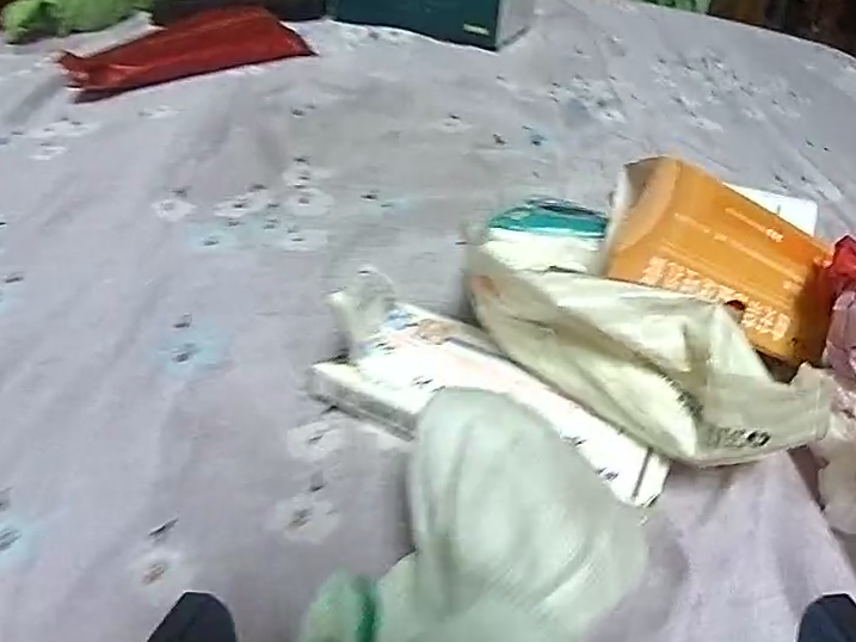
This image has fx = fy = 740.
**Question:** Distance of the orange box at (x=684, y=228) from the lens?
**Answer:** 22.6 centimetres

**Question:** What's the biggest dimension of the white bag at (x=664, y=363)?
**Answer:** 11.1 centimetres

**Question:** How far back from the lens is the white bag at (x=664, y=363)?
**Answer:** 20.8 centimetres

**Question:** what's the real distance the white bag at (x=664, y=363) to the orange box at (x=684, y=228)
**Answer:** 4.9 centimetres

